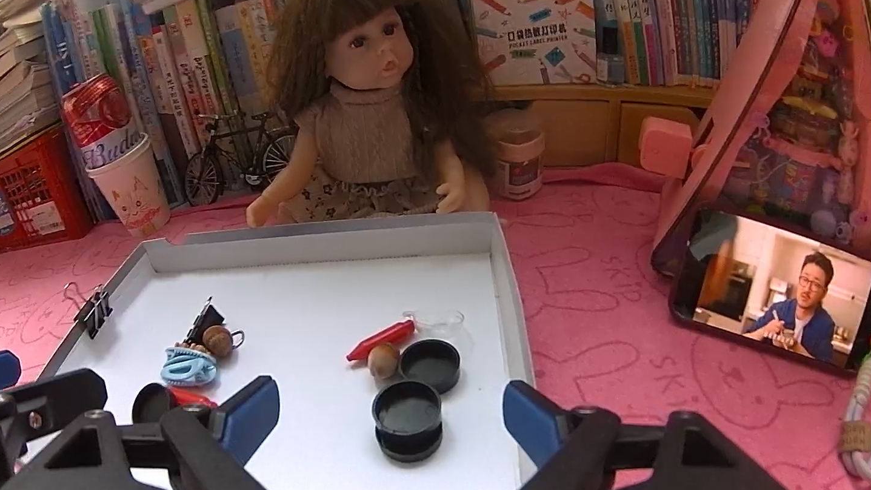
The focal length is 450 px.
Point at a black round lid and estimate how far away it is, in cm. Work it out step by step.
Position in the image: (432, 361)
Edges: (403, 350), (458, 374)
Size in the image = √((458 - 403)² + (374 - 350)²) = 60 px
Actual size ≈ 3.4 cm
Distance = focal length × actual size / size in the image = 450 × 3.4 / 60 = 25.5 cm
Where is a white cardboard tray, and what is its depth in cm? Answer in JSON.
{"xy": [308, 290], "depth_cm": 32.3}
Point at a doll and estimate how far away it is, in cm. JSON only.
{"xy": [378, 77], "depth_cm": 31.5}
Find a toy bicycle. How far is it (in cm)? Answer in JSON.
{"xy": [274, 142], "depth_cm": 45.2}
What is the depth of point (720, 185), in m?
0.224
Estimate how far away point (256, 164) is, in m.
0.463
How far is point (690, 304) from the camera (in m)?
0.243
